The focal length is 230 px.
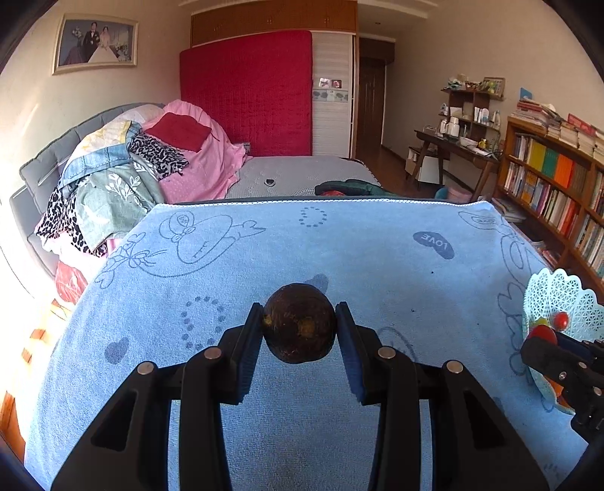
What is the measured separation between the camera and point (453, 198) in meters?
1.833

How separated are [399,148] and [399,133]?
1.062ft

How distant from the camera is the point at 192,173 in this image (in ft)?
3.636

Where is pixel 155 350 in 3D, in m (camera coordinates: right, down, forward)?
(-0.142, 0.099, 0.181)

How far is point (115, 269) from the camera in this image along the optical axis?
26.6 centimetres

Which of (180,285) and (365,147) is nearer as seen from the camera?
(180,285)

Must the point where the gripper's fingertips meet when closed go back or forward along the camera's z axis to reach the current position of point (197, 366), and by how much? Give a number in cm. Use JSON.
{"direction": "back", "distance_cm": 6.1}

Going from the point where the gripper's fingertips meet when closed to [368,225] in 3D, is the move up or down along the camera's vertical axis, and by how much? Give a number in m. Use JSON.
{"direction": "up", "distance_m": 0.075}

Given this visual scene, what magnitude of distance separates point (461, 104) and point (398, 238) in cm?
264.2

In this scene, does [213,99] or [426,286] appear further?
[213,99]

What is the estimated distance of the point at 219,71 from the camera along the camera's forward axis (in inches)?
87.93

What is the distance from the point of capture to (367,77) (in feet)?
13.291

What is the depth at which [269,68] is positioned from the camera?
7.245 ft

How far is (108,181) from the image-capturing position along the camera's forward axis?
641 millimetres

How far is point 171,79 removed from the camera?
207.4cm

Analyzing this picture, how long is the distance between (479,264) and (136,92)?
2847mm

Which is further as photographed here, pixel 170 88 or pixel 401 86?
pixel 401 86

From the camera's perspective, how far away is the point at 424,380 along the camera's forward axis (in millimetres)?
64

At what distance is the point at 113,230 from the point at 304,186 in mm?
1116

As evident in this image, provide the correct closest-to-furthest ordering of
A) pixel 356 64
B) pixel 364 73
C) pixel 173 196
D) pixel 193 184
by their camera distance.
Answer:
pixel 173 196, pixel 193 184, pixel 356 64, pixel 364 73

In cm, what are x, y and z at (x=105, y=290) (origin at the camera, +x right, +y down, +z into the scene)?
(-26.4, 5.5, 23.1)

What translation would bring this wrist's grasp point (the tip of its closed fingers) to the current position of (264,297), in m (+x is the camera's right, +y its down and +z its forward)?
(-0.039, 0.017, 0.116)

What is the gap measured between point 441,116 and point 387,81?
2959 millimetres

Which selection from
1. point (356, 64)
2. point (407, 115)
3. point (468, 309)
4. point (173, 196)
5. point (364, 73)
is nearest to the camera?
point (468, 309)

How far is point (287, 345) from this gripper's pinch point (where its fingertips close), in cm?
2.8

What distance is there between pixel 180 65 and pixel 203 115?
5.522 feet

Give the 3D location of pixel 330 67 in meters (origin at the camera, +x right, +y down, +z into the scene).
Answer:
(0.413, -2.482, 2.432)
